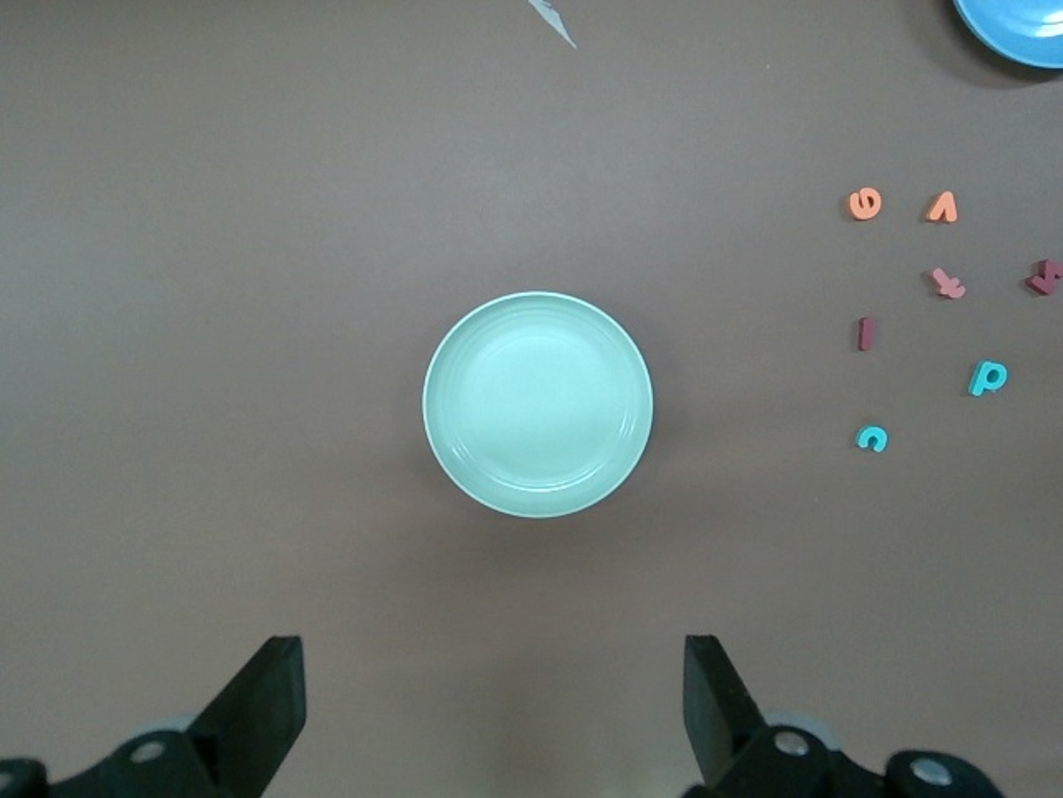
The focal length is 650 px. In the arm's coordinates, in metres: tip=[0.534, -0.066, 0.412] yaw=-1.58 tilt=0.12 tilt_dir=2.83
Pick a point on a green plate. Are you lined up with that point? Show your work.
Green plate: at (537, 383)
Going straight down, the gripper lands at: (542, 380)
Gap right in the image ≈ -0.004 m
Gap up in the image ≈ -0.002 m
Image right, in the arm's axes = (cos(yaw), sin(yaw)) = (cos(-1.58), sin(-1.58)) = (-0.009, -1.000)
Image up, in the arm's axes = (-sin(yaw), cos(yaw)) = (1.000, -0.009)
Move = gap right × image right + gap up × image up = -0.004 × (-0.009, -1.000) + (-0.002) × (1.000, -0.009) = (-0.002, 0.004) m
New position = tip + move = (0.534, -0.066) + (-0.002, 0.004) = (0.532, -0.062) m
Distance to move = √((-0.002)² + 0.004²) = 0.004 m
Lined up (within 0.02 m)? 0.004 < 0.02, so yes
